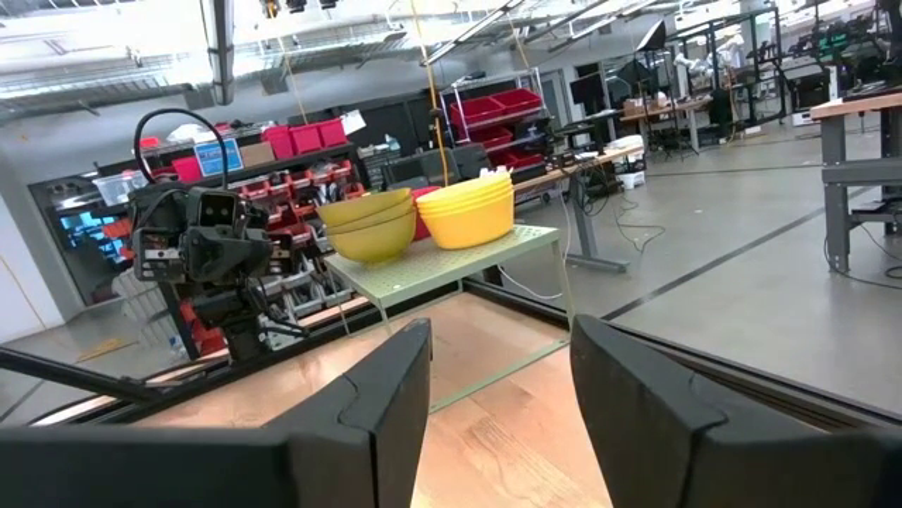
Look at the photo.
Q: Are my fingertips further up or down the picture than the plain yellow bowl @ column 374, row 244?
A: down
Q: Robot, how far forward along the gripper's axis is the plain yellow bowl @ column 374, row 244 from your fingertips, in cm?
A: 40.2cm
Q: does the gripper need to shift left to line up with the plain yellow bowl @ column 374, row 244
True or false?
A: true
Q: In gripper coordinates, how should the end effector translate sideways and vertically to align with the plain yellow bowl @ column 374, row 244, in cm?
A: left by 10.2cm / down by 11.7cm
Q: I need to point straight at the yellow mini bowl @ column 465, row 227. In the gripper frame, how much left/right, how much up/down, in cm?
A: right by 0.2cm / down by 8.6cm
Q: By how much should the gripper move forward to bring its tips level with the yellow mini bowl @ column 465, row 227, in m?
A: 0.366m
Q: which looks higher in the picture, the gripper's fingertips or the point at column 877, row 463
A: the gripper's fingertips
